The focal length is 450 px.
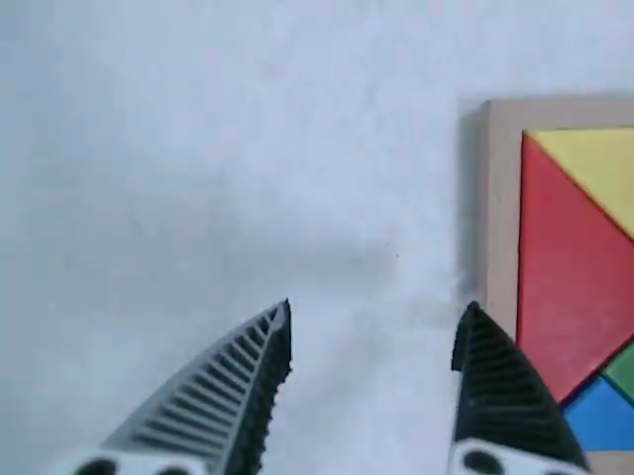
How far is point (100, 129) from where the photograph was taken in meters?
0.14

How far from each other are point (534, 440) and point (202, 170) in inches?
4.38

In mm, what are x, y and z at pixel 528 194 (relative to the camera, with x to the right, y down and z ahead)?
(64, -11, 131)

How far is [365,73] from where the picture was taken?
136 mm

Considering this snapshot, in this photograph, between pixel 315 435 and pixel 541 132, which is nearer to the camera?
pixel 541 132

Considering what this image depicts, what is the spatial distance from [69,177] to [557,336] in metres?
0.16

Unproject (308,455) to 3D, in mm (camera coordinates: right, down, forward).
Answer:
(1, 76, 153)

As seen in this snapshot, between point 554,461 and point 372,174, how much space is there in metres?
0.09

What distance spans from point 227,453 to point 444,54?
0.395ft

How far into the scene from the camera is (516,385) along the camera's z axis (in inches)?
3.79

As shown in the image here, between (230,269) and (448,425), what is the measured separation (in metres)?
0.09

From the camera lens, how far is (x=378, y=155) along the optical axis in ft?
0.46

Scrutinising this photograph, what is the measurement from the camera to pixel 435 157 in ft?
0.46

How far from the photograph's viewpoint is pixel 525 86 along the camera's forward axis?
135mm

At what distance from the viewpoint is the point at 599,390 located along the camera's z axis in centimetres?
13.5

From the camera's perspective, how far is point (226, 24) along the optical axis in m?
0.14

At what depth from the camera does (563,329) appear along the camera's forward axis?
0.14 metres

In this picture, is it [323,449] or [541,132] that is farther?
[323,449]

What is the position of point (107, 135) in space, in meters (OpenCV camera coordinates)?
(-0.062, -0.030, 0.141)
